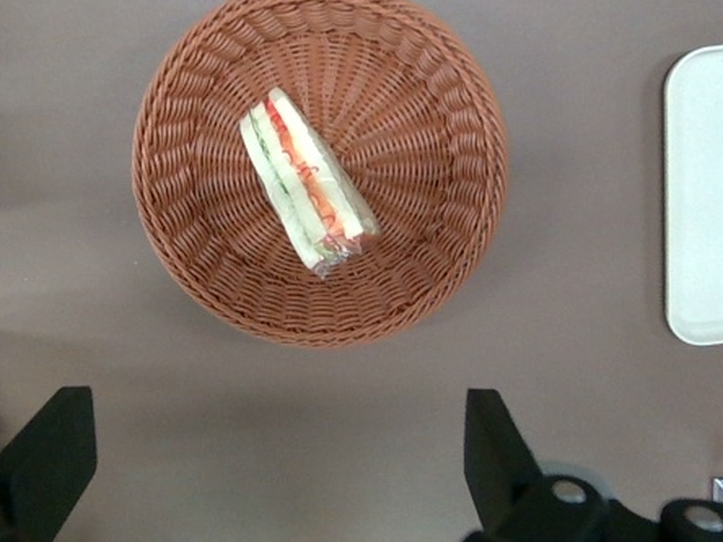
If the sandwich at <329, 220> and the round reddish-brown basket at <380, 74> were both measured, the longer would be the round reddish-brown basket.
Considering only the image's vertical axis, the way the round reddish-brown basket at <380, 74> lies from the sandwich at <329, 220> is up.
